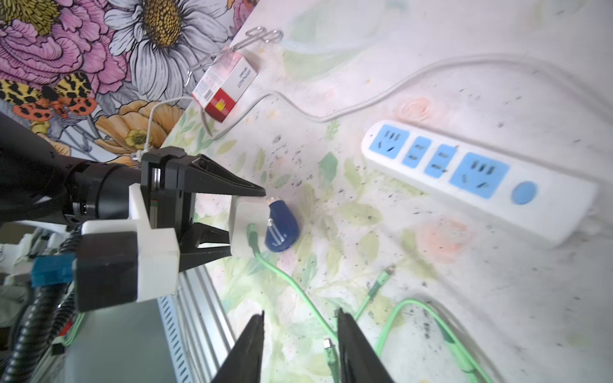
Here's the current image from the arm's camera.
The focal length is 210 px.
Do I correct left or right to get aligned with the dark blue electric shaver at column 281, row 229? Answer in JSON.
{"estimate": "left"}
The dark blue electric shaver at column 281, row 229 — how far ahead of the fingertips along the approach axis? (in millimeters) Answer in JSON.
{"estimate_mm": 180}
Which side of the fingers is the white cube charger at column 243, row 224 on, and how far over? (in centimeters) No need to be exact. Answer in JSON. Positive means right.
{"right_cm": -6}
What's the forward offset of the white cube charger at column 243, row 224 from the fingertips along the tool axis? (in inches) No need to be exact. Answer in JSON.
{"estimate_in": 4}
